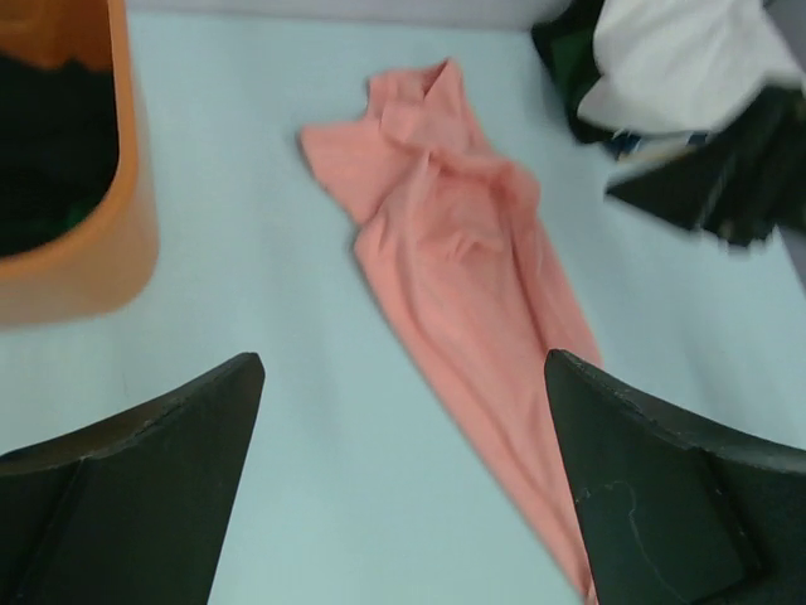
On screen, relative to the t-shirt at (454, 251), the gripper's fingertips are lower.
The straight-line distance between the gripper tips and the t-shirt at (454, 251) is 15 in.
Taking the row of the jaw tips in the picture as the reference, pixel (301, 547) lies below it.
